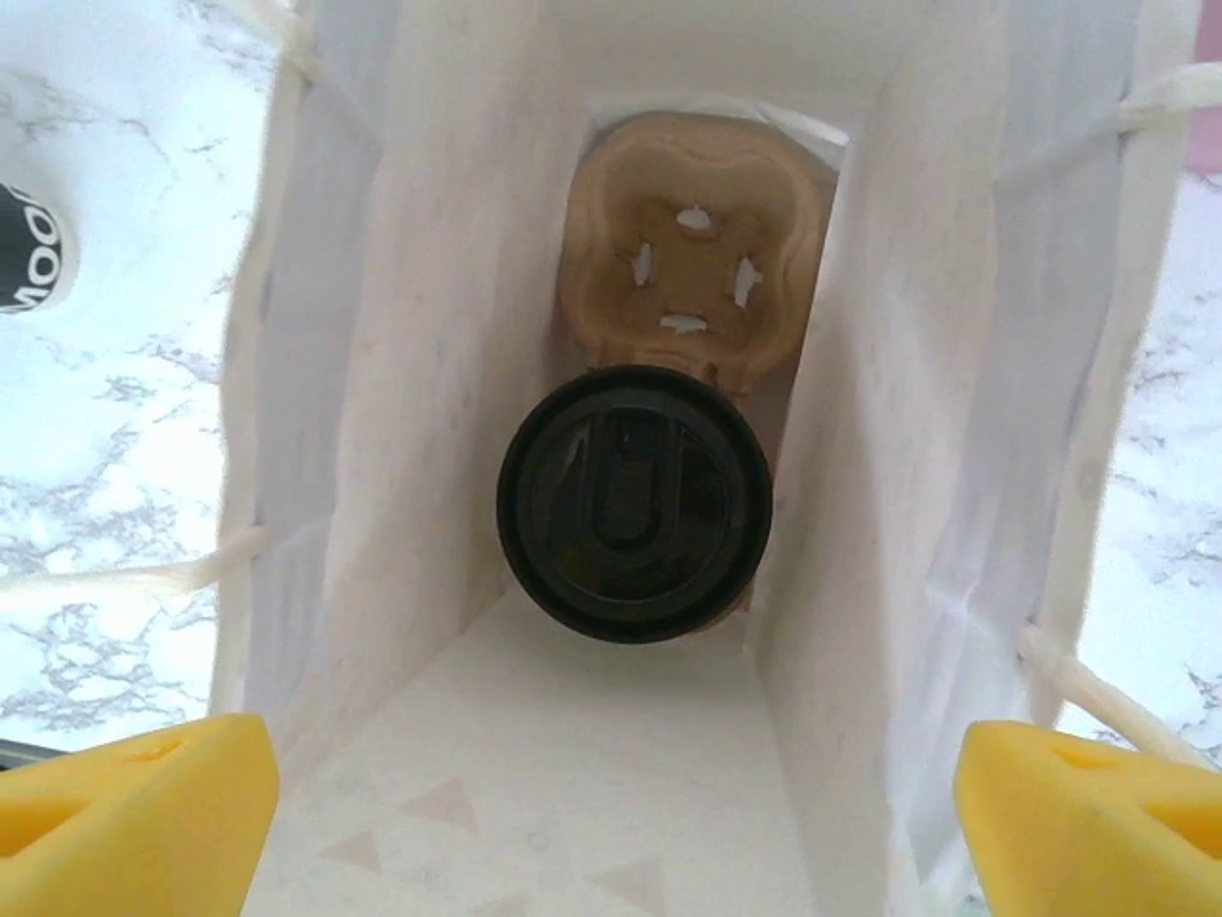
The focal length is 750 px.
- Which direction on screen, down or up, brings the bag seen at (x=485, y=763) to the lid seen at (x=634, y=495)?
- up
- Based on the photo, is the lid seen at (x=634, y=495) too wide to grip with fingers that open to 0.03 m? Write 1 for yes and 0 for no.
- 1
